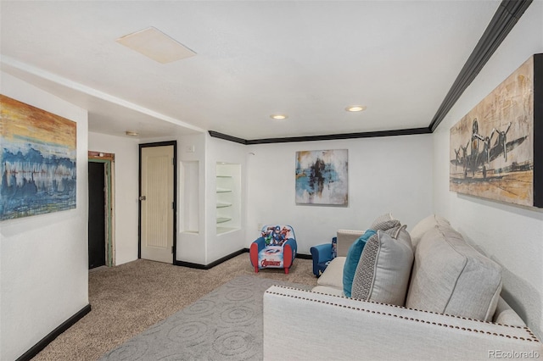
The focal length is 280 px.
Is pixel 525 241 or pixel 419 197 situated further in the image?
pixel 419 197

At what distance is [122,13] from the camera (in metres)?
1.34

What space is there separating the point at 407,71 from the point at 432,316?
1.66 metres

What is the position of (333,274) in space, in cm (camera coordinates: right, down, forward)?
(58, 88, 262)

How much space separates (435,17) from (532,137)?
73 centimetres

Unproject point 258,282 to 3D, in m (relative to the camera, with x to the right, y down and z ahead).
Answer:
(-0.18, 1.39, 3.81)

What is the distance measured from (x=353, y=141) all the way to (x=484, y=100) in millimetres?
3062

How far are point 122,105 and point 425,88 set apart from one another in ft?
9.29

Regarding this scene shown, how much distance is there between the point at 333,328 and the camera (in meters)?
1.31

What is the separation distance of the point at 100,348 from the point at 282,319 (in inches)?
71.9

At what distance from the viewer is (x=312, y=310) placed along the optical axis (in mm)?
1376

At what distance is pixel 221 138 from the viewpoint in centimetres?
471

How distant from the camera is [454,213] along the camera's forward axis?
103 inches

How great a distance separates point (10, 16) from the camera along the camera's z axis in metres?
1.38

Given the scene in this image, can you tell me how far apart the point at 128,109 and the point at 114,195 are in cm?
222

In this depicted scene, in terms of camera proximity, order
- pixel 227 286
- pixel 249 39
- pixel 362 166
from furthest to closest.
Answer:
pixel 362 166, pixel 227 286, pixel 249 39

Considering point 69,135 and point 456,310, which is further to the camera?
point 69,135

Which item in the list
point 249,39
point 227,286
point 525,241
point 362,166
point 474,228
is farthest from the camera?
point 362,166

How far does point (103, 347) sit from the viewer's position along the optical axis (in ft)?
7.64

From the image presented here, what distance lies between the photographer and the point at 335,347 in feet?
4.27

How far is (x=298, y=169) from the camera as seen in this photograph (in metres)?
5.04

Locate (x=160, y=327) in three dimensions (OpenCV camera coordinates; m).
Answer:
(-1.04, 1.38, 2.63)

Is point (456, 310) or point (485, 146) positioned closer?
point (456, 310)
